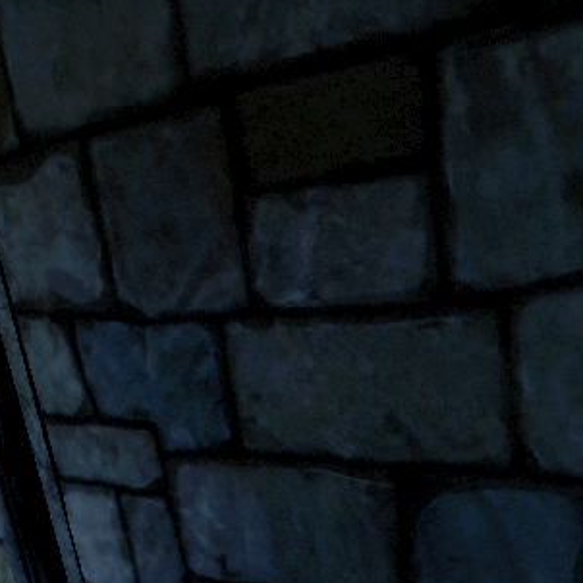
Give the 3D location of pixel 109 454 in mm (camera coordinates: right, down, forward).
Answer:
(-598, 536, 1910)

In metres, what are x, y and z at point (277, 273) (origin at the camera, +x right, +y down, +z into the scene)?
(-0.04, -0.03, 1.55)

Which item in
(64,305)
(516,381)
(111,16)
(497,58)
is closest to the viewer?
(497,58)

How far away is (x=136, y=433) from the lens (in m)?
1.84

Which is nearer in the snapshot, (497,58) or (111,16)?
(497,58)

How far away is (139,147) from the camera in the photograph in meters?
1.63

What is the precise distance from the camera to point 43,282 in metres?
1.86

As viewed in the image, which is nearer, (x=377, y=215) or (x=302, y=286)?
(x=377, y=215)

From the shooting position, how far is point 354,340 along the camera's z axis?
150 cm

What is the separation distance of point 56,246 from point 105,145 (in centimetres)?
35

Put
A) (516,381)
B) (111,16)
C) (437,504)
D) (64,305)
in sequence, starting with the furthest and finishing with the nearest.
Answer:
(64,305)
(111,16)
(437,504)
(516,381)

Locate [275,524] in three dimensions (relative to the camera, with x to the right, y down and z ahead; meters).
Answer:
(-0.05, 0.68, 1.70)

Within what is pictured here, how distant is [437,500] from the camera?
1487 millimetres

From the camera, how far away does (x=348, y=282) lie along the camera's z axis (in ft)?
4.87

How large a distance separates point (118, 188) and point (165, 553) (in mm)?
1157

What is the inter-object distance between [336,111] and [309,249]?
0.99 ft

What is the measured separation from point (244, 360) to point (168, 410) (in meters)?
0.32

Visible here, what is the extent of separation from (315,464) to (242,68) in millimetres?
982

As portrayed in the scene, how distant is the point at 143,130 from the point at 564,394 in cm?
117

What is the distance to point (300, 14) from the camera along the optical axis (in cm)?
141

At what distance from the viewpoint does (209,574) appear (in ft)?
6.03

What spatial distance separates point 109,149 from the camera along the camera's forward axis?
5.47 feet

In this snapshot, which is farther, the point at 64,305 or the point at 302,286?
the point at 64,305
